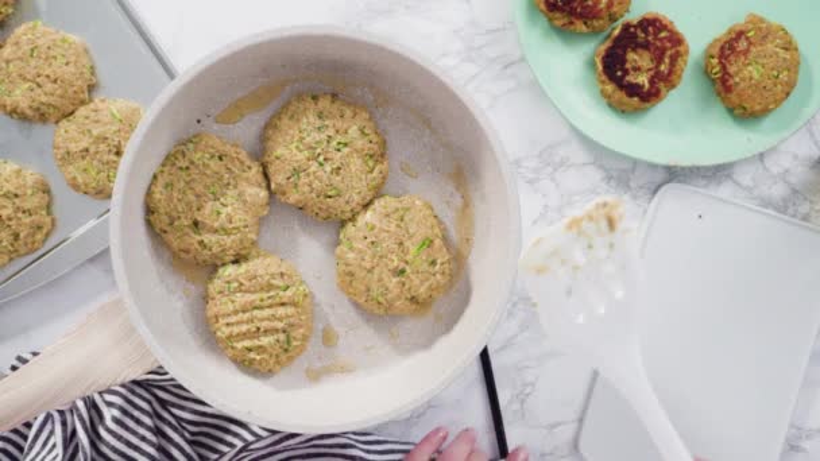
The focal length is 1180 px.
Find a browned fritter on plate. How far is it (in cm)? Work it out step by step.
Location: (754, 66)
Edges: (739, 116), (765, 19)
Apparent size = √((765 − 739)² + (116 − 19)²) = 100 px
True size ≈ 7.0 cm
Distance from the camera = focal length × true size ÷ apparent size = 1180 × 7.0 ÷ 100 = 82.6 cm
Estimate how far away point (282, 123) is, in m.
0.779
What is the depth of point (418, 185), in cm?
80.2
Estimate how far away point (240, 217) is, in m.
0.772
